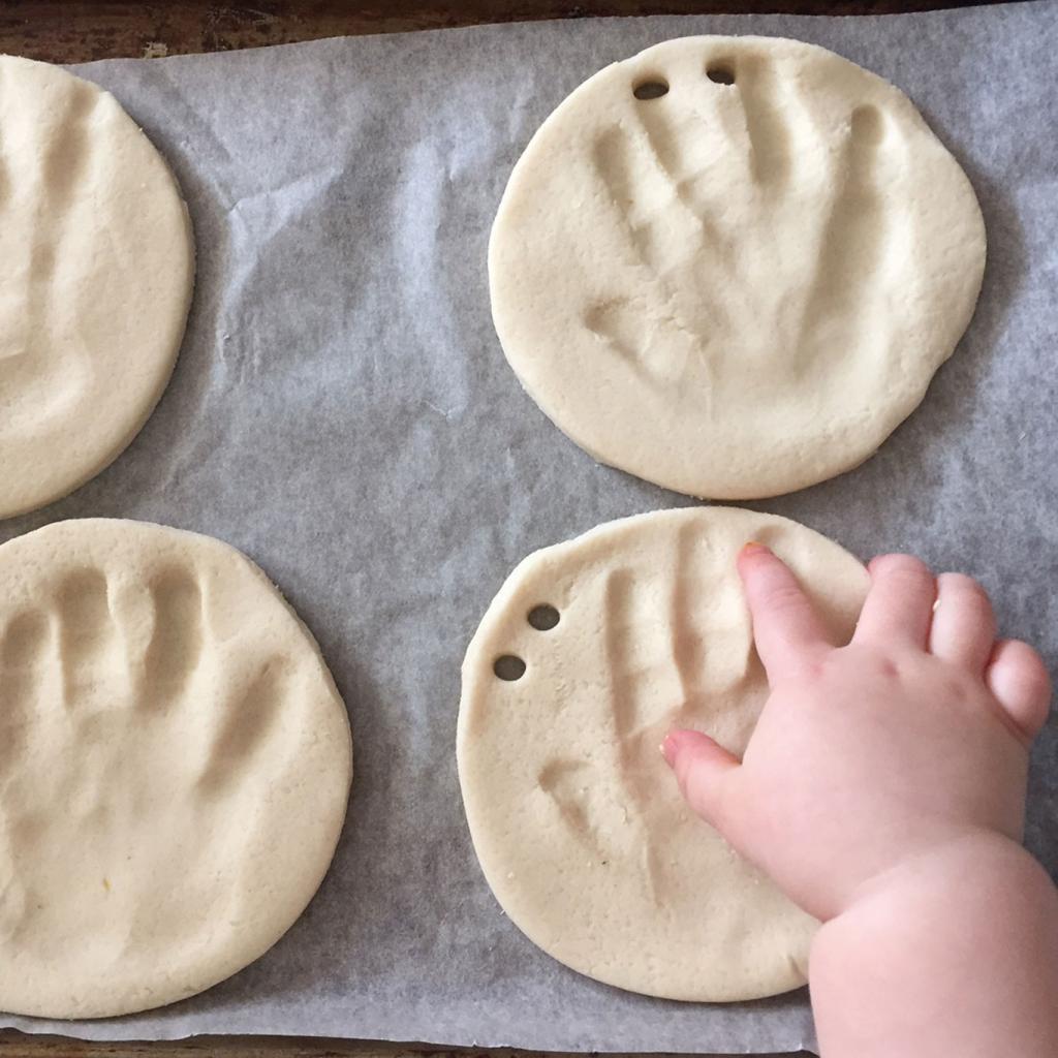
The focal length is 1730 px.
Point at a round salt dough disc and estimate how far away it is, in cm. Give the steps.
Position in the image: (735, 266)
Edges: (493, 312), (979, 215)
Span in the image = sqrt((979 - 493)**2 + (312 - 215)**2) = 496 px
Real span ~ 9.2 cm
Distance = focal length * real span / span in the image = 1730 * 9.2 / 496 = 32.1 cm
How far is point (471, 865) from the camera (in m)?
0.308
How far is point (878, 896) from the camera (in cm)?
26.9
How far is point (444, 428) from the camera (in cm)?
32.5
